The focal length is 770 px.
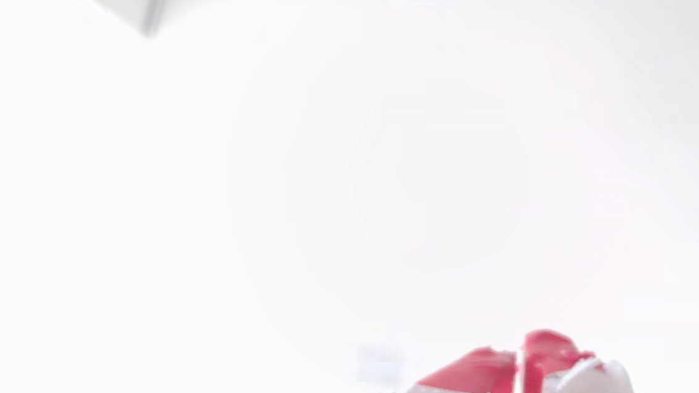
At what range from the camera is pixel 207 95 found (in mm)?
462

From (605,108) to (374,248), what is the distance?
15.7 centimetres

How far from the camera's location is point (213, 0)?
0.465m

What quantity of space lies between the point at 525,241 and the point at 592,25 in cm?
13.4

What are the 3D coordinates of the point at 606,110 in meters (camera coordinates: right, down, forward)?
(0.148, -0.051, 0.424)

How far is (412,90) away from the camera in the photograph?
44.1 cm

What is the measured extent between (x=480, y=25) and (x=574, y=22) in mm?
56

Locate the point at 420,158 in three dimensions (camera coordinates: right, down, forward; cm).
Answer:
(4.0, -2.2, 44.0)

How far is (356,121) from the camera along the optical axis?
17.57 inches

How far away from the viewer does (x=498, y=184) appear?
17.05 inches

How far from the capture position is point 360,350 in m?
0.445

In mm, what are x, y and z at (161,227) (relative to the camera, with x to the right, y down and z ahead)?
(-119, 19, 464)

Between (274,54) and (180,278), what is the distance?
149 mm

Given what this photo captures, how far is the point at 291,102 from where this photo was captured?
17.83 inches

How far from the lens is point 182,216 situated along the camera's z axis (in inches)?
18.19

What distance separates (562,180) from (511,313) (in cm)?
8.3

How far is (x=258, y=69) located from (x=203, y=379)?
0.195 metres

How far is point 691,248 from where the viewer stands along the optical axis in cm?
41.5
